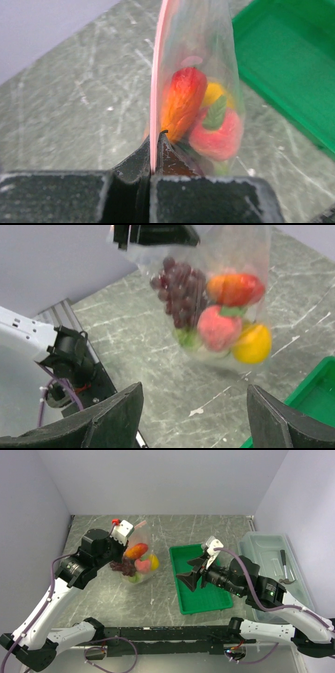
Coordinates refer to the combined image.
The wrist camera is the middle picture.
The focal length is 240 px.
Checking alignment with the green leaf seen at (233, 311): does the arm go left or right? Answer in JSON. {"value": "right"}
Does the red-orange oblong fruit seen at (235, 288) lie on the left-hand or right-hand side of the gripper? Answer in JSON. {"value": "right"}
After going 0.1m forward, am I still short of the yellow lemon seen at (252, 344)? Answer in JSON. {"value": true}
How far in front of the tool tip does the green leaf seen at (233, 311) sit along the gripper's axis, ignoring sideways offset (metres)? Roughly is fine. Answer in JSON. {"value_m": 0.23}
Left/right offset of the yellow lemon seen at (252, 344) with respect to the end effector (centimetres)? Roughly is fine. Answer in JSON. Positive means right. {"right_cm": 9}
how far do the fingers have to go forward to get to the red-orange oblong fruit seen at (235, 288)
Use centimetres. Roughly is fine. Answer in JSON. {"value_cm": 23}
